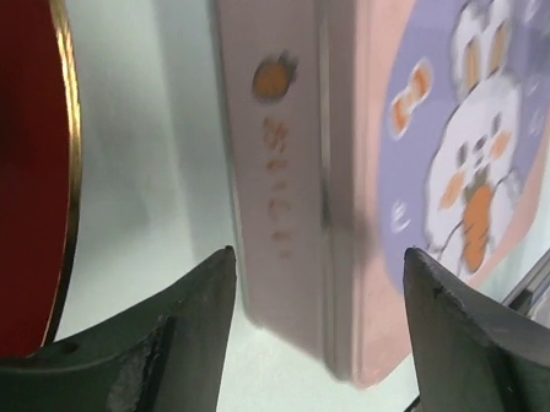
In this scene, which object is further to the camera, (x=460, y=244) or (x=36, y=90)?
(x=460, y=244)

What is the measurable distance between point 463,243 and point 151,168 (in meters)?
0.139

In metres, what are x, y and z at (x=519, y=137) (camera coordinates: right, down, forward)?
(0.124, -0.035, 0.231)

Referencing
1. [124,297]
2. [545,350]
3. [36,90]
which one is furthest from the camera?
[124,297]

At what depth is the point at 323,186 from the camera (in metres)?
0.152

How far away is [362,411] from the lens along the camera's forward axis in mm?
325

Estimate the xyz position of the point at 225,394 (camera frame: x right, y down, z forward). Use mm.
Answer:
(-22, 85, 219)

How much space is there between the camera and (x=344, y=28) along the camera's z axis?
0.128m

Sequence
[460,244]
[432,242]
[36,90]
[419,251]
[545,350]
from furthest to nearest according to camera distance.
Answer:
[460,244] → [432,242] → [419,251] → [36,90] → [545,350]

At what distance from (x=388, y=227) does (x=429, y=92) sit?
1.87 inches

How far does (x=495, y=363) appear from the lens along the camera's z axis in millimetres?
66

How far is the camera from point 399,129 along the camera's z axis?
149 millimetres

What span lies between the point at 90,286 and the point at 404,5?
0.419 ft

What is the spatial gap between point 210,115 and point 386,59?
66mm

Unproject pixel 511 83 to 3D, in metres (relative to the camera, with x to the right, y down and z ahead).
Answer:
(0.107, -0.055, 0.206)

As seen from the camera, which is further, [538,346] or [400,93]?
[400,93]

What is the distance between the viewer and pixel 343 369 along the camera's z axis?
0.175 metres

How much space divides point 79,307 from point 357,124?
10.3cm

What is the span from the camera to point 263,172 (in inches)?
6.68

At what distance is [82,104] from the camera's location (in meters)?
0.140

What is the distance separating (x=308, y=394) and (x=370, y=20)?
21.2 cm

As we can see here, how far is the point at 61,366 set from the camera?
68 mm

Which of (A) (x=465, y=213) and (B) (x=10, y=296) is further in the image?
(A) (x=465, y=213)
